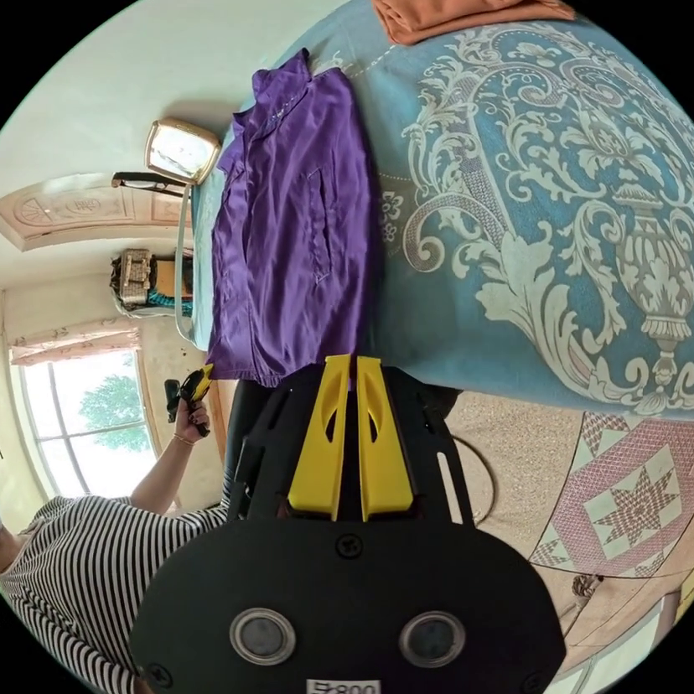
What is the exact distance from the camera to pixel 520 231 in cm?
14.0

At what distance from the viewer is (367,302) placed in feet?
0.82

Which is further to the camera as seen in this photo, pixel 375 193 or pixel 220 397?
pixel 220 397

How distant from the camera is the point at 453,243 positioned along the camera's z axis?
0.18 metres

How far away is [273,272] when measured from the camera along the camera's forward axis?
38.9 centimetres

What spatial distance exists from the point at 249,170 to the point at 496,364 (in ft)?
2.16

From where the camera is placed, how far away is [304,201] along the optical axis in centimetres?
33.4

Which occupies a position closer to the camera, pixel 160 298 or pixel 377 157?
pixel 377 157

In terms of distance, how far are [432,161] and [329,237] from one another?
0.16m

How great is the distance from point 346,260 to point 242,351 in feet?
1.24

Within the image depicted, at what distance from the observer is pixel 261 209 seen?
438 mm

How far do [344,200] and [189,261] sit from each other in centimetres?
277.7

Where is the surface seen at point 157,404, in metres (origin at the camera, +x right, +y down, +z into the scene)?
(-2.652, 0.746, 2.612)

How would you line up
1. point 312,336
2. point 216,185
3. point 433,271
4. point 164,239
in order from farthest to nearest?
1. point 164,239
2. point 216,185
3. point 312,336
4. point 433,271

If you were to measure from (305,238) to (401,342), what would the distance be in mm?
223

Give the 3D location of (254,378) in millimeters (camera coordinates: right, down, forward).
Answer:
(-206, 67, 498)

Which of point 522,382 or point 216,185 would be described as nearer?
point 522,382

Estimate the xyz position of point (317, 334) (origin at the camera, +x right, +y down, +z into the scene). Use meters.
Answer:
(-0.040, -0.017, 0.317)

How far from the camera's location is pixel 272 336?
40.8 centimetres

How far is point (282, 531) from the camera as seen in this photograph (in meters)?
0.04

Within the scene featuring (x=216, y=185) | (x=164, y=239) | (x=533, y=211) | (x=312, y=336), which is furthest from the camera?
(x=164, y=239)

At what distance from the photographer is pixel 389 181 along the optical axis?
0.23 m

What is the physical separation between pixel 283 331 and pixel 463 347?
0.28m
